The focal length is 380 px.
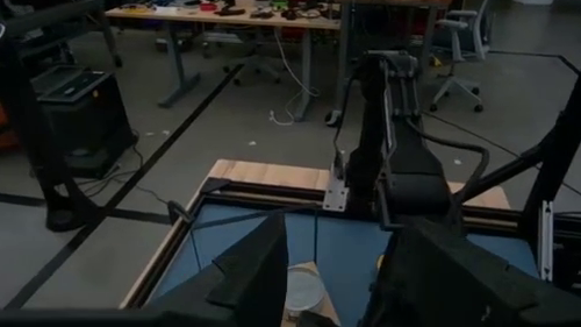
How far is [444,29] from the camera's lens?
2954mm

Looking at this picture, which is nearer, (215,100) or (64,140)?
(64,140)

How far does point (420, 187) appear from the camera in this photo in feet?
1.270

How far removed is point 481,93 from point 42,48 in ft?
13.008

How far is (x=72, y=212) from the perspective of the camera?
7.176 ft

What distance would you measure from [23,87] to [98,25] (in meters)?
2.541

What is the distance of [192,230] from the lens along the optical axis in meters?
0.833

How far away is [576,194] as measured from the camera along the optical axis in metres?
2.221

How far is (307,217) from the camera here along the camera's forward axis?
0.862m

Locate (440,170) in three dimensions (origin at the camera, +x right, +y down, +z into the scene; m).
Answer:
(0.166, 0.008, 0.404)

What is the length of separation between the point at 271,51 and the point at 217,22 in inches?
57.60

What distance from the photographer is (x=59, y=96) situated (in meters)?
2.277

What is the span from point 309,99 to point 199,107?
974 mm

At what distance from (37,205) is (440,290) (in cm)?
270.9

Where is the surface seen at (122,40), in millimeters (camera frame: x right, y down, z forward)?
(-2141, -1575, 4971)

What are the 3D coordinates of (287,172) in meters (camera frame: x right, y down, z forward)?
(-0.006, 0.025, 1.001)

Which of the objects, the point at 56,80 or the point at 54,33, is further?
the point at 54,33

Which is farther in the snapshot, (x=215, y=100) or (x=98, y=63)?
(x=98, y=63)

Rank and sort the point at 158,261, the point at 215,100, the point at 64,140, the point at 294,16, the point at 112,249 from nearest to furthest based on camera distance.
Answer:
1. the point at 158,261
2. the point at 112,249
3. the point at 64,140
4. the point at 294,16
5. the point at 215,100

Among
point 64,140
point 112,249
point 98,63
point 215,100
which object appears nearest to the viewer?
point 112,249

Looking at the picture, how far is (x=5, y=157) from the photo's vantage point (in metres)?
2.749

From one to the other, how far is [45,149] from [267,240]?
2238mm

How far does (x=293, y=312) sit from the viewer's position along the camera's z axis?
22.81 inches
